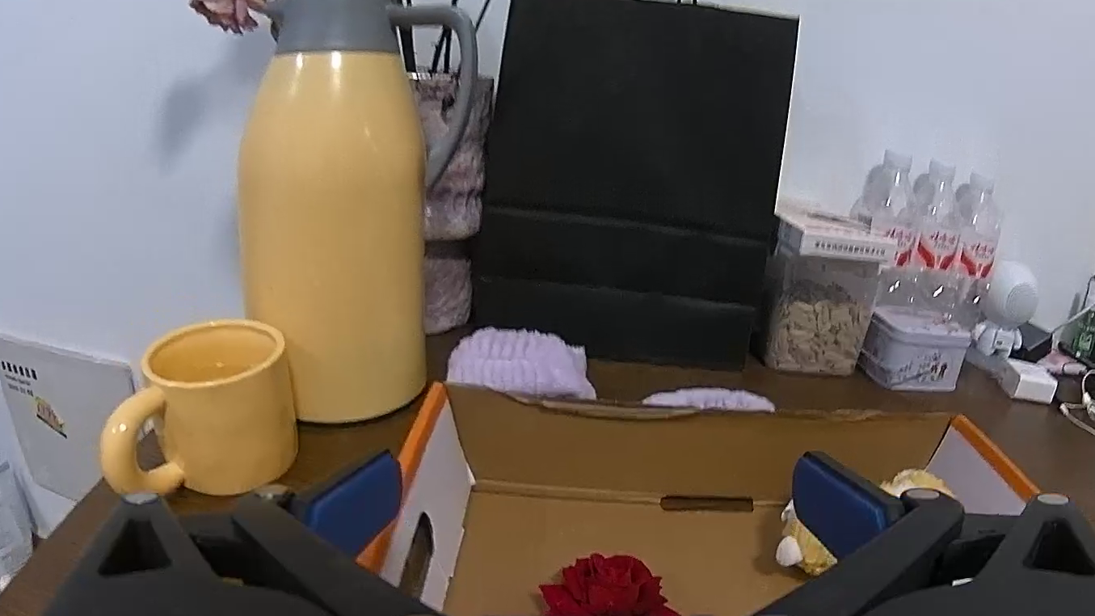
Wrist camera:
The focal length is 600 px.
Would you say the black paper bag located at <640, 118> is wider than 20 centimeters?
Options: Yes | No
Yes

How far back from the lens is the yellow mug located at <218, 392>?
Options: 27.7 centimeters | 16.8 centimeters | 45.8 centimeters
27.7 centimeters

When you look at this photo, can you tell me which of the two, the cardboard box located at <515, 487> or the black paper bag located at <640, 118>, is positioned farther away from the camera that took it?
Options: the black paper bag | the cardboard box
the black paper bag

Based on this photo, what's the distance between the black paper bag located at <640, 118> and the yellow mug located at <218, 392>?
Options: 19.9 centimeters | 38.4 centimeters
38.4 centimeters

